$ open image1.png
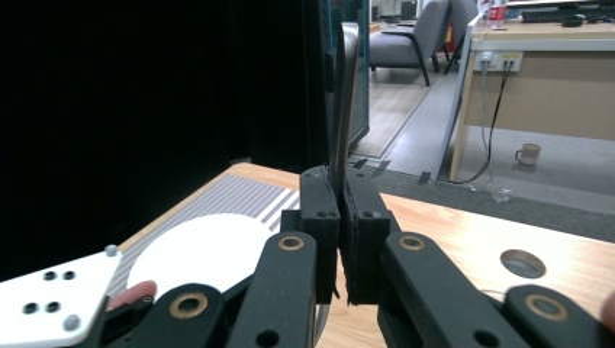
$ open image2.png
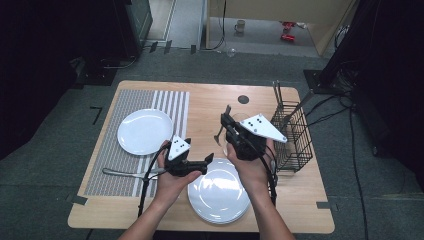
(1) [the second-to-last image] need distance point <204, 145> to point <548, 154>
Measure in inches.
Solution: 76.7 inches
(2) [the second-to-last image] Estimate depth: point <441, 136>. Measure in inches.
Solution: 85.5 inches
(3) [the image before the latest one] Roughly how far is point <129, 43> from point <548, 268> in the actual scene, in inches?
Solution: 51.6 inches
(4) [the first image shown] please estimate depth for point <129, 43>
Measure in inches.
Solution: 43.7 inches
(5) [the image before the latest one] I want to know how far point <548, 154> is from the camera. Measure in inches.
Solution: 72.5 inches
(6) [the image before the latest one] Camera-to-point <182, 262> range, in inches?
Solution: 17.8 inches
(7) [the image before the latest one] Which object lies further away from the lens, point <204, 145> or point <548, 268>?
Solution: point <204, 145>
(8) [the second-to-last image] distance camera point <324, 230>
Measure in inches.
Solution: 3.1 inches
